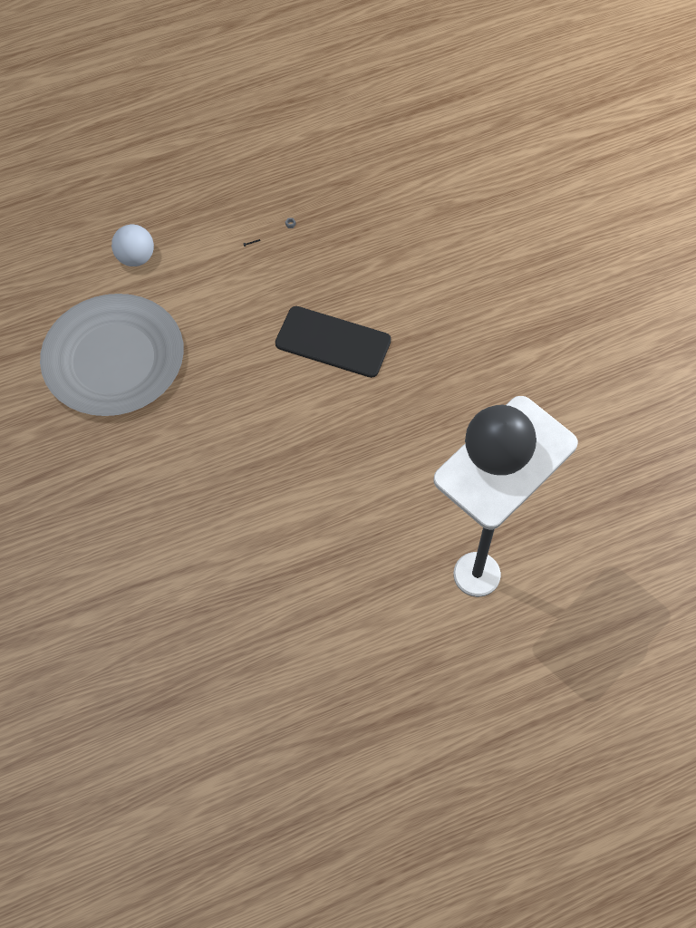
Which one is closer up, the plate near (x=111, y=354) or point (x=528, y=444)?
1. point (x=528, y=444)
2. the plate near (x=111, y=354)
1.
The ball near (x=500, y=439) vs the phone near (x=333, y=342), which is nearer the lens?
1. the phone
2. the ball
2.
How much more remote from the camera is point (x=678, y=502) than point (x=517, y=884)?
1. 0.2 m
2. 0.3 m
1.
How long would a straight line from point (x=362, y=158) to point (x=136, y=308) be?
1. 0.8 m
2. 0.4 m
2.
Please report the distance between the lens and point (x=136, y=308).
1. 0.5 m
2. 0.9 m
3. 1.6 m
3.
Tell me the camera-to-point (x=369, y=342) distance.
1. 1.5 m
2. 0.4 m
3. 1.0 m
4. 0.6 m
1.
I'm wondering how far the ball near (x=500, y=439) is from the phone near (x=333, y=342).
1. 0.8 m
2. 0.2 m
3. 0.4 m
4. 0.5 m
4.
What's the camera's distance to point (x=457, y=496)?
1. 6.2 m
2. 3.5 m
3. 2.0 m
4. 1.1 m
4.
